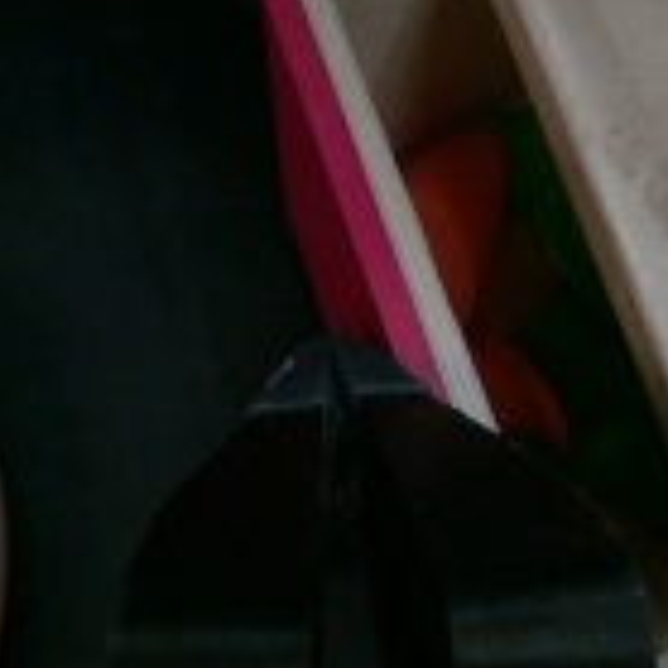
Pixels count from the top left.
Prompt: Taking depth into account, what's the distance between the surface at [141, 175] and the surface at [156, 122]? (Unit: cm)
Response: That's roughly 1.4 centimetres.

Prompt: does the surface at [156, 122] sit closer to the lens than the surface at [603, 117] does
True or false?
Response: False

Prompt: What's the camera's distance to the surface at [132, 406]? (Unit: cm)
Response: The surface at [132, 406] sits about 22.1 centimetres away.

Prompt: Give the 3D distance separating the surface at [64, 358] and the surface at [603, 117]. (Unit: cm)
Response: Close to 16.4 centimetres.

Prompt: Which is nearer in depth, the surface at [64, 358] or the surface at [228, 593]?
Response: The surface at [228, 593] sits closer.

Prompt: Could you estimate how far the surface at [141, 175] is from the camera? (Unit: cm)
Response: The camera is 23.5 centimetres from the surface at [141, 175].

